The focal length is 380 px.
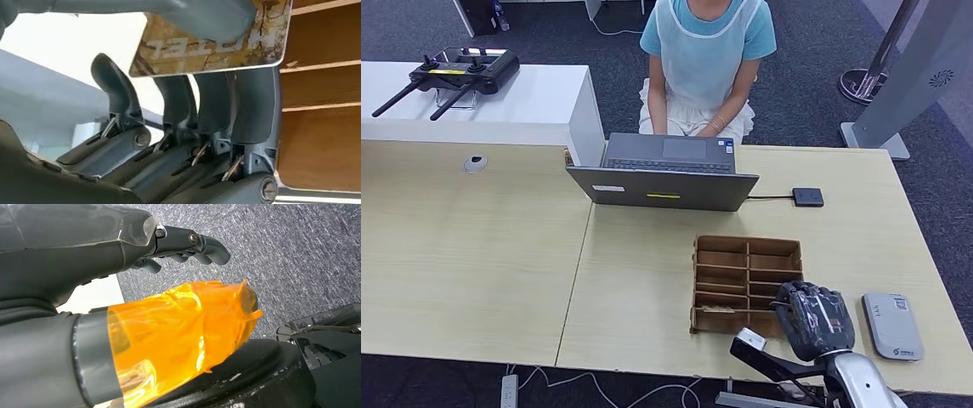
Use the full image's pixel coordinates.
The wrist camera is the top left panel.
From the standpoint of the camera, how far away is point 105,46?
40.4 cm

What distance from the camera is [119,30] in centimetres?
36.8

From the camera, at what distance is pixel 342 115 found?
8.08 inches

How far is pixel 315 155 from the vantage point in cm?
20.6

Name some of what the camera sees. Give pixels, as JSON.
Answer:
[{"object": "room key", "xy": [220, 22]}]
